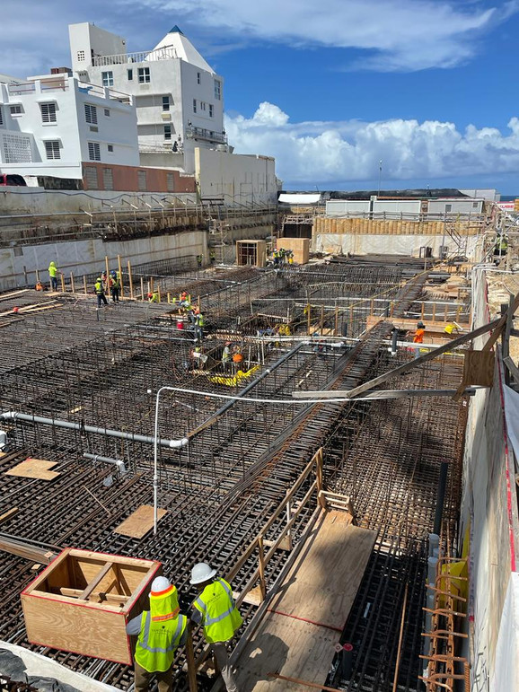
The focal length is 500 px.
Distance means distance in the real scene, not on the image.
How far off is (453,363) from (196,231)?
95.3 feet

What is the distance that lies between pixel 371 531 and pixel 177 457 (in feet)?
14.3

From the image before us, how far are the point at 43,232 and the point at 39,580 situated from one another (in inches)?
1028

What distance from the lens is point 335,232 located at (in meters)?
43.1

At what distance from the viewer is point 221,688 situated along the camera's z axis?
15.3ft

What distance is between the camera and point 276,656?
4934 mm

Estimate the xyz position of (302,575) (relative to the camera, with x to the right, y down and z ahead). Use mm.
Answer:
(504, 2716, 5945)

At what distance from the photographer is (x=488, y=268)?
1570 centimetres

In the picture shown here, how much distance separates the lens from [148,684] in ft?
14.6

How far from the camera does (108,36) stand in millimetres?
56156

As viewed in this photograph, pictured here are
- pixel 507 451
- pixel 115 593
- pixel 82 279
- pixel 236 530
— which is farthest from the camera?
pixel 82 279

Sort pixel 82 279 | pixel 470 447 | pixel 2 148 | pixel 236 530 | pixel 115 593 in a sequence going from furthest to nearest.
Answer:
pixel 2 148 → pixel 82 279 → pixel 470 447 → pixel 236 530 → pixel 115 593

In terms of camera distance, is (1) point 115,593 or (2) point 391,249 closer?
(1) point 115,593

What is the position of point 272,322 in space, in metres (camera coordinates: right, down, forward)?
(0.57, -1.02, 21.95)

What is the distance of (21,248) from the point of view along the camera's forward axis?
25.5 metres

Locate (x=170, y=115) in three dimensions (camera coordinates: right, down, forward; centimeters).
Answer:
(-928, -2398, 5228)

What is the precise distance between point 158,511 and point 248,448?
2806 millimetres

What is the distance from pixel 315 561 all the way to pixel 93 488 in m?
4.07

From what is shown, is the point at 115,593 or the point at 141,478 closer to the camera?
the point at 115,593

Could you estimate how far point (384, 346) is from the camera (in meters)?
15.3

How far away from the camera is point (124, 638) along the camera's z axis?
477cm

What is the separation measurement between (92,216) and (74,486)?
85.7 ft

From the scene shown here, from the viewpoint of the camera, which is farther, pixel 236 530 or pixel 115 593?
pixel 236 530
